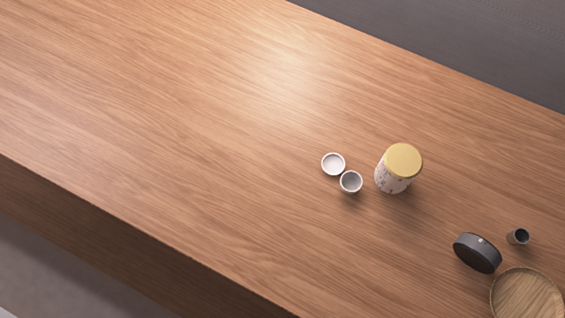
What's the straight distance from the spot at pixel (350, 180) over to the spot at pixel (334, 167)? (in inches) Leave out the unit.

2

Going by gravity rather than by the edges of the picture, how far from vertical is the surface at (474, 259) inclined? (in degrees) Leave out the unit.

1

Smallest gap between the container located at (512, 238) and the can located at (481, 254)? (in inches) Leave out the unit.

2

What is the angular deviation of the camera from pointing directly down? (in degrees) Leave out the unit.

20

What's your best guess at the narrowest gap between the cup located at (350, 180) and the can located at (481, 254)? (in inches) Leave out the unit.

8

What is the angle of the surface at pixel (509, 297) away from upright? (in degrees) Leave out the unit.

90

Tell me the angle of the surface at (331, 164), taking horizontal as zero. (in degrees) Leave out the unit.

0

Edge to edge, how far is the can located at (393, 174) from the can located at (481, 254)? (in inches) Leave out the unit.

5

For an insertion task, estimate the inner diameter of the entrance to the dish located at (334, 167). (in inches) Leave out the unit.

2

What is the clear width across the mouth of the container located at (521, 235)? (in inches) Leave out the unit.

1

